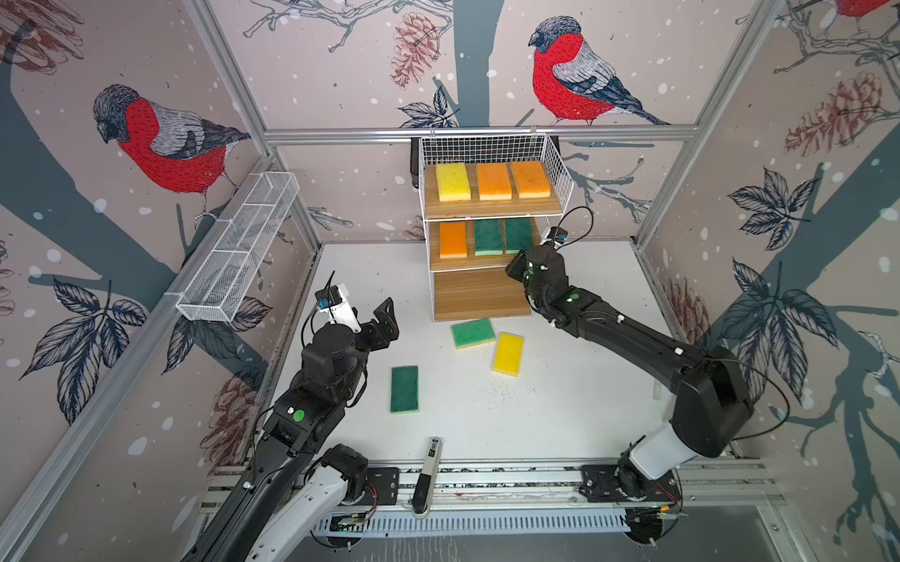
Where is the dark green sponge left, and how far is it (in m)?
(404, 381), 0.887 m
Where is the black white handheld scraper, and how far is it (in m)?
(434, 447), 0.767 m
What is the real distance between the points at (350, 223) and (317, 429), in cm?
86.8
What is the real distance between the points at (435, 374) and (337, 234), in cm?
65.9
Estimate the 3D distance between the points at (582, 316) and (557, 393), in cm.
38.8
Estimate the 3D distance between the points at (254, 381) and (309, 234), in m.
0.519
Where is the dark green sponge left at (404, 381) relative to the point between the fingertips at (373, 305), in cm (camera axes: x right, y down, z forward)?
3.0, 21.7, 19.4
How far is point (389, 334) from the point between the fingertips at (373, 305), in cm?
9.5
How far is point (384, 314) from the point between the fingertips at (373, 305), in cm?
9.7
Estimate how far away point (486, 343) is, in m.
0.970
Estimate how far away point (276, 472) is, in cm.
43.6
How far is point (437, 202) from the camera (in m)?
0.737
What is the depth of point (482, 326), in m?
0.990
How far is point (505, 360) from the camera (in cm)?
94.4
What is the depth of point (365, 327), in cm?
58.9
